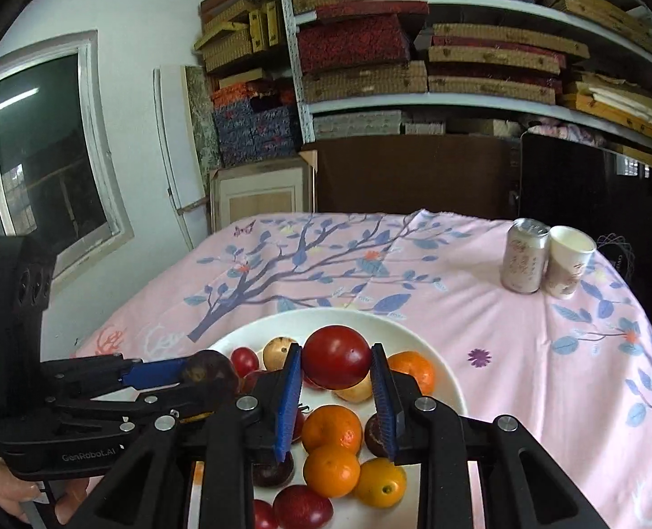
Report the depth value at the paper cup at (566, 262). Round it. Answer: 25 cm
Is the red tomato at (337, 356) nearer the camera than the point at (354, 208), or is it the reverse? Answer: the red tomato at (337, 356)
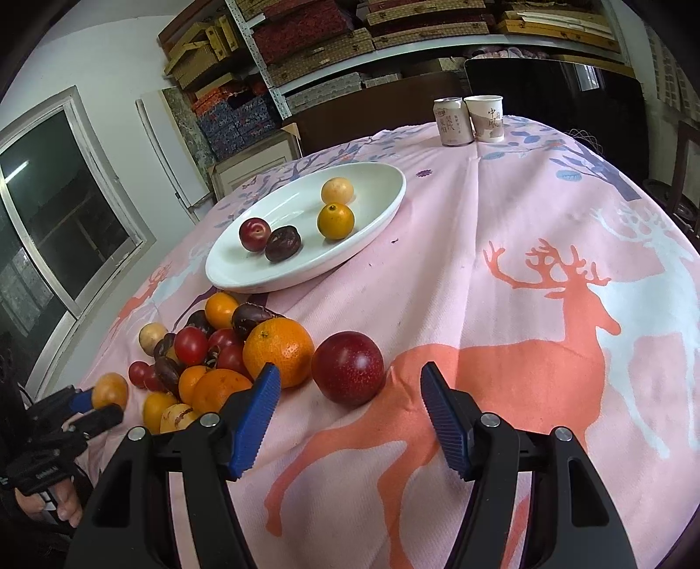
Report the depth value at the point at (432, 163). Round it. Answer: 37 cm
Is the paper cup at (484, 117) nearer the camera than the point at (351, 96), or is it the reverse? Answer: the paper cup at (484, 117)
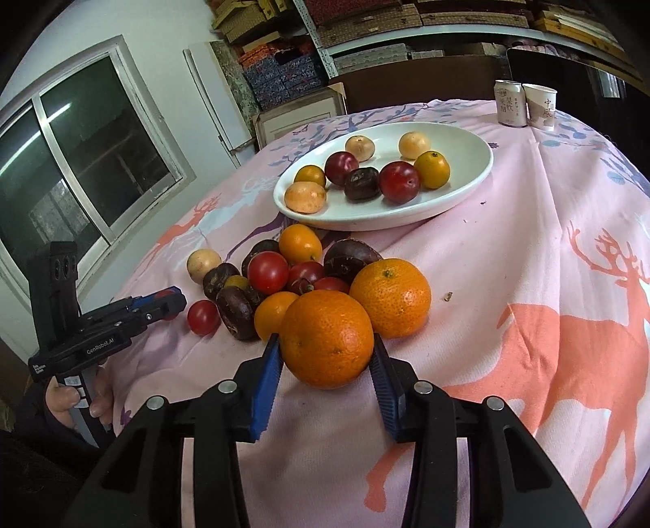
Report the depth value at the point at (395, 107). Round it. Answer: 54 cm
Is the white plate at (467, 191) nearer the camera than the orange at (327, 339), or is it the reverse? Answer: the orange
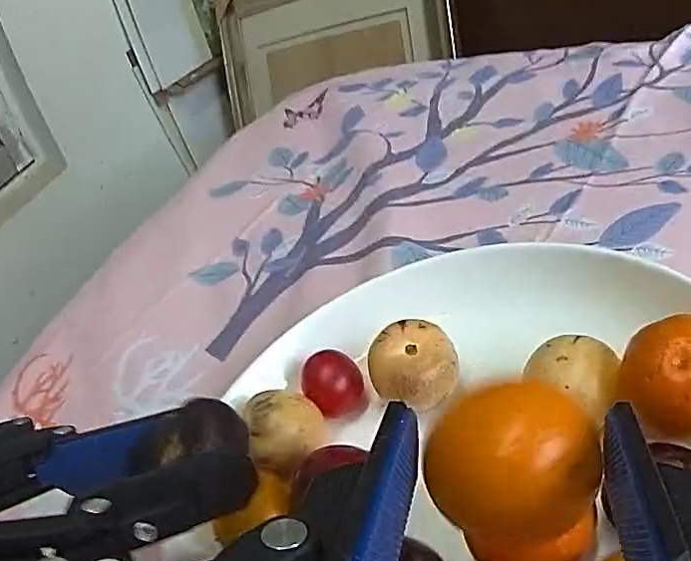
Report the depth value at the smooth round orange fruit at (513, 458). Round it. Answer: 11 cm
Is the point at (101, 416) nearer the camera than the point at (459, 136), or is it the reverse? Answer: the point at (101, 416)
